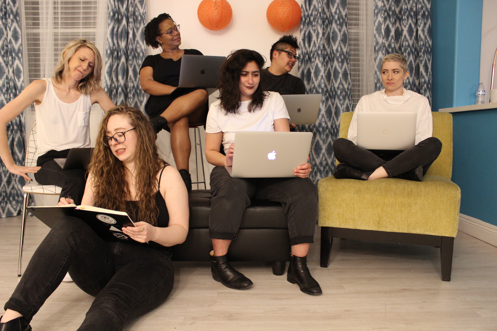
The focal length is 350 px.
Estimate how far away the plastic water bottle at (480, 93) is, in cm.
258.6
